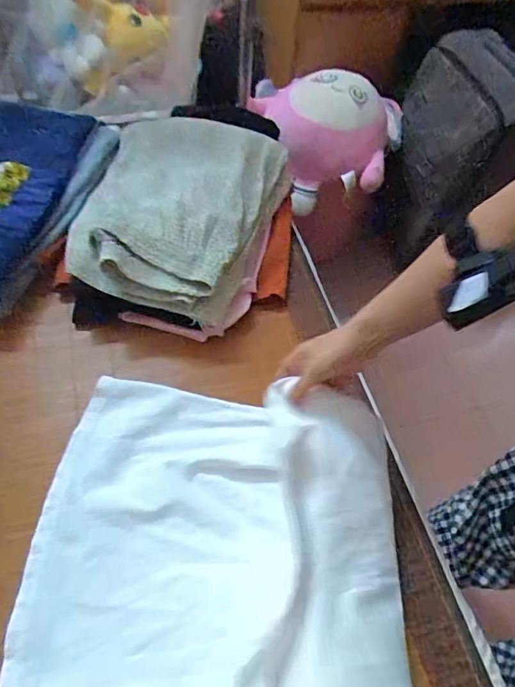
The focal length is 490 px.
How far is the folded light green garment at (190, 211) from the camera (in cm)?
74.5
